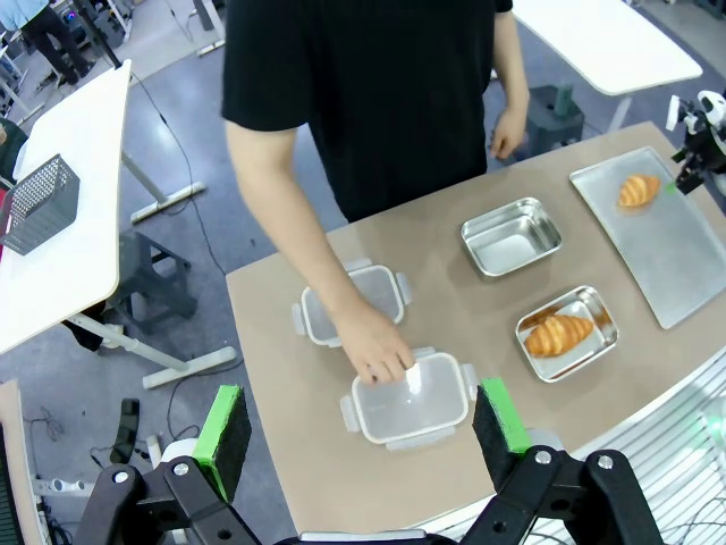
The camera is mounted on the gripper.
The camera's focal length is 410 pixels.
Q: please estimate depth for the point at x=666, y=261
A: The depth is 0.734 m.
Q: Is it the point at x=372, y=430 or the point at x=214, y=144 that's farther from the camera?
A: The point at x=214, y=144 lies farther out.
Q: depth of the point at x=676, y=252
A: The point at x=676, y=252 sits about 0.737 m away.
Q: Which one's nearer, the point at x=587, y=89 or the point at x=385, y=191?
A: The nearer one is the point at x=385, y=191.
Q: What distance is the point at x=481, y=174 from the camera at?
A: Around 0.974 m.
